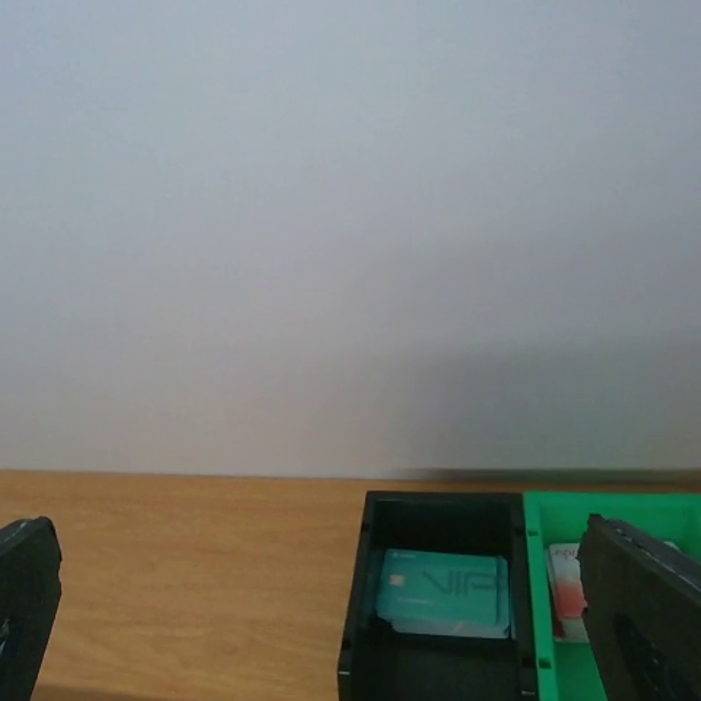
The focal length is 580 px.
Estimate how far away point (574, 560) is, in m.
0.414
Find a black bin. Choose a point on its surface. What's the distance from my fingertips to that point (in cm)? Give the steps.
Where the fingertips would meet: pixel (318, 549), depth ≈ 9.5 cm
Black bin: pixel (384, 665), depth ≈ 43.0 cm
Forward = object depth - fingertip depth = 43.0 - 9.5 = 33.5 cm
Right of the fingertips ≈ 5.3 cm
Down from the fingertips ≈ 20.7 cm
Straight-line distance = sqrt(forward^2 + right^2 + down^2) = sqrt(33.5^2 + 5.3^2 + 20.7^2) = 39.7 cm
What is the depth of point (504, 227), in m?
0.379
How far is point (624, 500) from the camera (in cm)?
41.1
